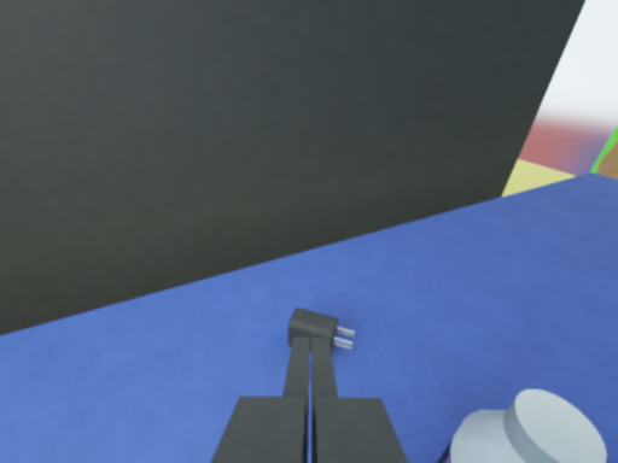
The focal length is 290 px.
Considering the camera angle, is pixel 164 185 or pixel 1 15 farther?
pixel 164 185

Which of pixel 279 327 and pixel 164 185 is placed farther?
pixel 164 185

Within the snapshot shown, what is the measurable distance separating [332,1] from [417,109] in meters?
0.303

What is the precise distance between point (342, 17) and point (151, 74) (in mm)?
324

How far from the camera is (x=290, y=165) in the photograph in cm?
58.2

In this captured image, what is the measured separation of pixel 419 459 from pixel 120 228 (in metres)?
0.512

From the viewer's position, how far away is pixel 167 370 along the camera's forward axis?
263mm

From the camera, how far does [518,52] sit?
741 mm

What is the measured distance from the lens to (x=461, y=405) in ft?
0.815

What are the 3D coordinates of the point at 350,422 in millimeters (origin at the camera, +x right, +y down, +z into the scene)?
(10, 47, 70)

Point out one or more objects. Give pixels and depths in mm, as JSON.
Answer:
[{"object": "charger", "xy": [316, 328], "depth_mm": 266}]

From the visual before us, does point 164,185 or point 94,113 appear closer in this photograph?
point 94,113

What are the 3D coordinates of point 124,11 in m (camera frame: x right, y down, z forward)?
(-0.231, -0.277, 0.363)

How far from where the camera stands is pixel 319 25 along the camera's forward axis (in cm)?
48.1

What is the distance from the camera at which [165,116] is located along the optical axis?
0.439 m

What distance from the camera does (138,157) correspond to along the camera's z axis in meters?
0.447

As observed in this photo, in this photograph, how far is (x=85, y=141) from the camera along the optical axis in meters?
0.407

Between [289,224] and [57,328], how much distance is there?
0.431m
